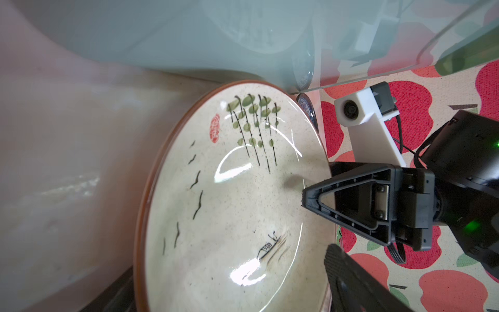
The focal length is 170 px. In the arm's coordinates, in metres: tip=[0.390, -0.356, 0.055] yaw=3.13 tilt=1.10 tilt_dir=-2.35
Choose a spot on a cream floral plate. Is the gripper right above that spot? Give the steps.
Cream floral plate: pixel (231, 244)
Going straight down, the gripper lands at: (206, 245)
Gap right in the picture: about 0.023 m
Gap up in the picture: about -0.004 m
Picture right, in the arm's axes = (cos(yaw), sin(yaw)) = (cos(3.13), sin(3.13)) = (-1.000, 0.012)
Picture up, in the arm's axes = (-sin(yaw), cos(yaw)) = (-0.012, -1.000)
Move = gap right * picture right + gap up * picture up = 0.023 * (-1.000, 0.012) + (-0.004) * (-0.012, -1.000) = (-0.023, 0.004) m
Goal = tip + move = (0.390, -0.356) + (-0.023, 0.004) = (0.367, -0.352) m
Distance to move = sqrt((-0.023)^2 + 0.004^2) = 0.023 m
Lined up (within 0.02 m)? 0.023 >= 0.02, so no
